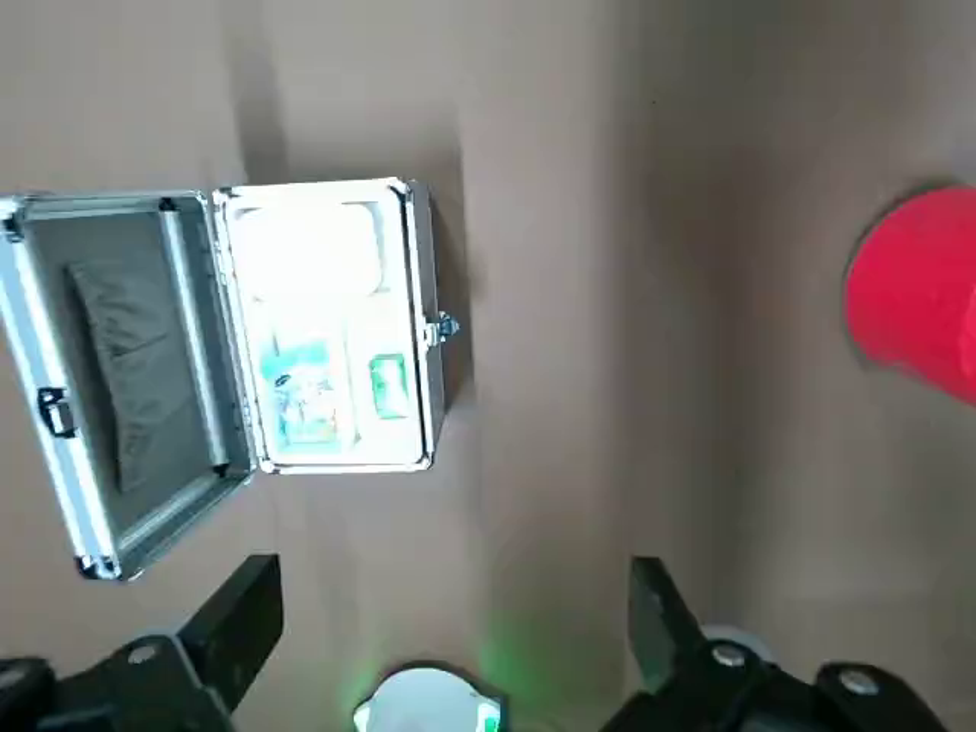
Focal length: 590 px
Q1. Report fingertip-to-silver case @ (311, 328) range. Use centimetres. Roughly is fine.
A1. Measured at the fingertips, my distance to the silver case @ (311, 328) is 41 centimetres.

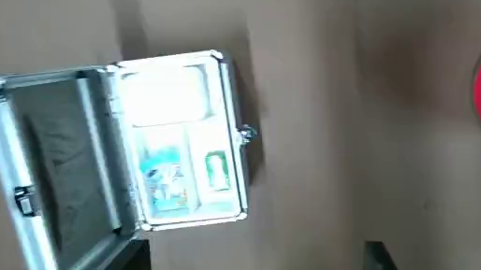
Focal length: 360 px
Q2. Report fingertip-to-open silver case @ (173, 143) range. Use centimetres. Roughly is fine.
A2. Measured at the fingertips, my distance to the open silver case @ (173, 143) is 41 centimetres.

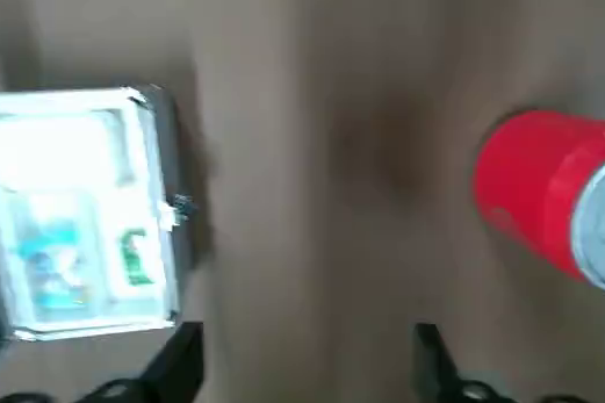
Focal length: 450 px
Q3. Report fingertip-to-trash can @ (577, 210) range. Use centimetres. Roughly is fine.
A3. Measured at the fingertips, my distance to the trash can @ (577, 210) is 39 centimetres.

